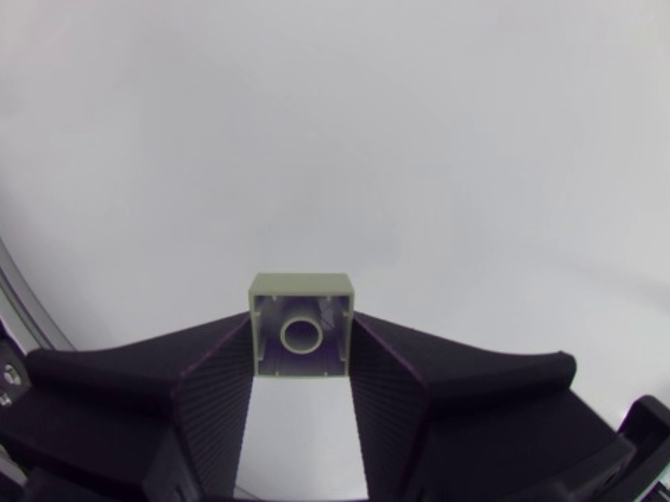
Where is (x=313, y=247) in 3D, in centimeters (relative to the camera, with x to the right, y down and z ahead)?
(-1.0, -0.2, 15.2)

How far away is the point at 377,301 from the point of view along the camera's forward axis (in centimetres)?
16.0

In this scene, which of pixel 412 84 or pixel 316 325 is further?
pixel 412 84

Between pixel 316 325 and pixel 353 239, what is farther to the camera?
pixel 353 239

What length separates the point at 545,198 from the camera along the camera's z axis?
6.27 inches

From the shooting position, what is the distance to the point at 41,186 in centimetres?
13.0

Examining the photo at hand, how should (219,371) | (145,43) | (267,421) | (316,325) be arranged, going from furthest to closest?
(267,421) → (145,43) → (316,325) → (219,371)

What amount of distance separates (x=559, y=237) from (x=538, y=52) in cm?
11.9

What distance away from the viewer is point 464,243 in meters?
0.159

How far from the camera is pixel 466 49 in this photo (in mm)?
140

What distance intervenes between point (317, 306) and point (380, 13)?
0.151 meters

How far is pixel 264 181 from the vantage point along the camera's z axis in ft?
0.473

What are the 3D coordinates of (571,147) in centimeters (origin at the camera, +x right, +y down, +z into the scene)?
(15.5, -6.4, 15.5)

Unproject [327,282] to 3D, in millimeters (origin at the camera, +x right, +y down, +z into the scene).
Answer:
(-2, 10, 99)

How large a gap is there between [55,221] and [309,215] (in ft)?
0.509

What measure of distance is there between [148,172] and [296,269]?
0.091 metres

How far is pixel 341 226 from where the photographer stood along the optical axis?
0.496 feet

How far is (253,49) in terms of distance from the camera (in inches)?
5.18

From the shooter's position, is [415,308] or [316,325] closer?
[316,325]

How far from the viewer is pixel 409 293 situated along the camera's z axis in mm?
161

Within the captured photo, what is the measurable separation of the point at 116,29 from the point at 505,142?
235mm

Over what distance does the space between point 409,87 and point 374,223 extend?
72 mm

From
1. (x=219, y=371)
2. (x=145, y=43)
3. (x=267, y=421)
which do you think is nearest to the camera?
(x=219, y=371)
